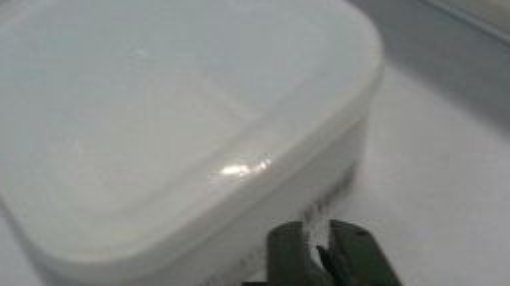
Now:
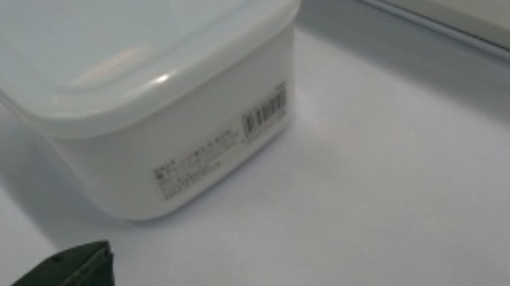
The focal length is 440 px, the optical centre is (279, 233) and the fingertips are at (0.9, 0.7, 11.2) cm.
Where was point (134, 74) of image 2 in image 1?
[175, 191]
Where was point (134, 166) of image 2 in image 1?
out of view
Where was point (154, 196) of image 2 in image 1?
out of view
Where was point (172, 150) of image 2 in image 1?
[213, 267]
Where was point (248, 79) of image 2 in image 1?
[311, 175]
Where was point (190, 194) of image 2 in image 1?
out of view
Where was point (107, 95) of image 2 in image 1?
[141, 227]
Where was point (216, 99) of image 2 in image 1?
[270, 207]
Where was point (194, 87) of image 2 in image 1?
[245, 208]
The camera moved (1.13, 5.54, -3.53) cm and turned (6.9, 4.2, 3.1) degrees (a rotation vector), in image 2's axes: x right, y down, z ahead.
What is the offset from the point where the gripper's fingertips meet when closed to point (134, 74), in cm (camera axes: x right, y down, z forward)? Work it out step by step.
Same point in image 1: (175, 191)
Lens distortion: small
With the camera's turn undone = (175, 191) rotated by (-6.9, -4.2, -3.1) degrees = (140, 250)
Disparity in y = 250 − 74 = 176 px
Pixels from centre = 250 − 233 = 17 px
Depth = (focal length × move down − pixels from centre × move ahead) / disparity = (440 × 5.54 − 17 × (-3.53)) / 176 = (2437.6 − (-60.01)) / 176 = 2497.61 / 176 = 14.2 cm
Right of the camera = (x − centre x) × depth / focal length = (134 − 279) × 14.2 / 440 = -4.7 cm
Down from the camera = (y − centre y) × depth / focal length = (74 − 233) × 14.2 / 440 = -5.1 cm
Offset = (right, down, depth) − fingertips = (-4.7, -5.1, 14.2) − (0.9, 0.7, 11.2) = (-5.6, -5.8, 3.0) cm
Between the fingers? no
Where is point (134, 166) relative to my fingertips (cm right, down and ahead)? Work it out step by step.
Same point in image 1: out of view, so can't triangulate
Depth by eye ≈ 15.1 cm
Right of the camera = (x − centre x) × depth / focal length = (134 − 279) × 15.1 / 440 = -5.0 cm
Down from the camera = (y − centre y) × depth / focal length = (166 − 233) × 15.1 / 440 = -2.3 cm
Offset = (right, down, depth) − fingertips = (-5.0, -2.3, 15.1) − (0.9, 0.7, 11.2) = (-5.9, -3.0, 3.9) cm
Between the fingers? no
